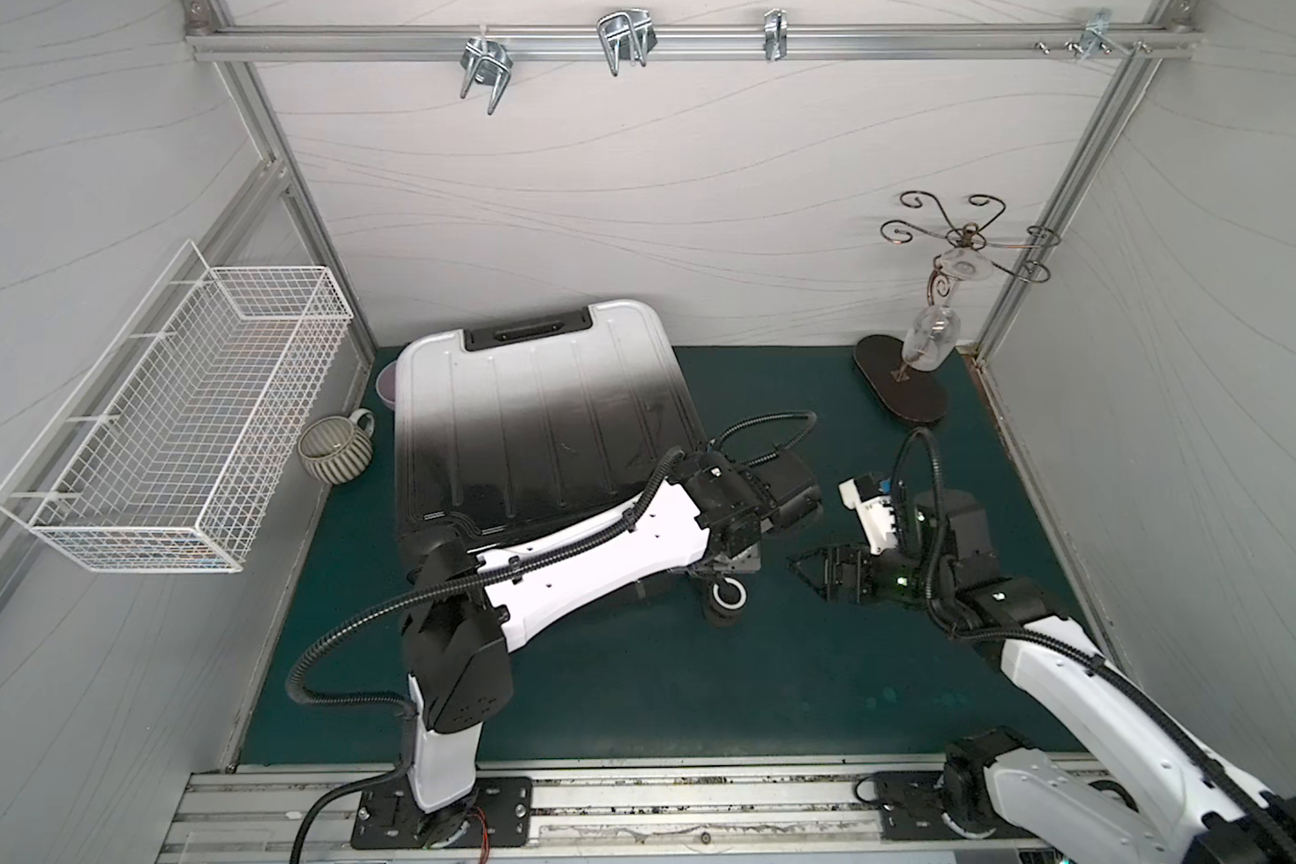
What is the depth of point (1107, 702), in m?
0.497
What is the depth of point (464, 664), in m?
0.440
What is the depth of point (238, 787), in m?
0.776
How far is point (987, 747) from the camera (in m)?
0.667
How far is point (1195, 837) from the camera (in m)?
0.408
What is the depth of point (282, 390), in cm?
68.0
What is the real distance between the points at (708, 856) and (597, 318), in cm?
69.9
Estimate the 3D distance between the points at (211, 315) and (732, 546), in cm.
68.1
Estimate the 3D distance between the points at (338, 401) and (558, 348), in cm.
51.3
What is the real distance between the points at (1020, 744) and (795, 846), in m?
0.274
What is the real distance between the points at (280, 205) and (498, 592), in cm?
82.7
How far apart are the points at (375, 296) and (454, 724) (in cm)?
89.8
